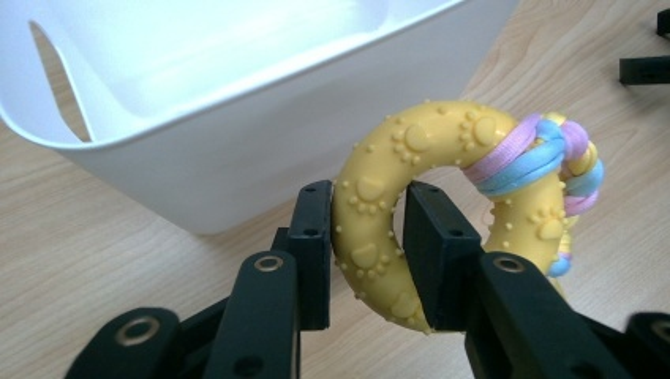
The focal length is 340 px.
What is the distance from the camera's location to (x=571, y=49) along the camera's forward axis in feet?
1.099

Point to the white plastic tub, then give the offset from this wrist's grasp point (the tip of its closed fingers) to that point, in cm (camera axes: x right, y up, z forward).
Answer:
(198, 158), offset (-6.8, 2.1, 3.2)

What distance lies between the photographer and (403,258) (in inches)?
3.91

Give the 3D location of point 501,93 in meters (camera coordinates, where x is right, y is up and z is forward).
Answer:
(0.152, 0.088, 0.312)

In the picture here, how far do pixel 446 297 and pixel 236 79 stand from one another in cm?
27.5

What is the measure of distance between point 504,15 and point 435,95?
0.207ft

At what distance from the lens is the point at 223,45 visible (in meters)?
0.302

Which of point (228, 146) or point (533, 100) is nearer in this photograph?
point (228, 146)

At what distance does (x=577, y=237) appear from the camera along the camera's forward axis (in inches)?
10.35

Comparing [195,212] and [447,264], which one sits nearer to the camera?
[447,264]

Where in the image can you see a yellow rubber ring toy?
[386,190]

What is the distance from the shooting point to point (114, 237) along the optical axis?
248 mm

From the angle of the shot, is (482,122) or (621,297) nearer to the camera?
(482,122)

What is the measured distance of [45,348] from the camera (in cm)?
22.0

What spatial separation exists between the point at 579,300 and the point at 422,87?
0.632ft

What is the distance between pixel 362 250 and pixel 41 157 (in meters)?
0.301

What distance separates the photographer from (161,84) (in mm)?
287

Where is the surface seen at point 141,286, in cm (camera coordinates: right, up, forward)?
(-13.5, -6.7, 23.7)

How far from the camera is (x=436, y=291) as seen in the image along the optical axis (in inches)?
3.07

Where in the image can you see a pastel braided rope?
(545, 155)
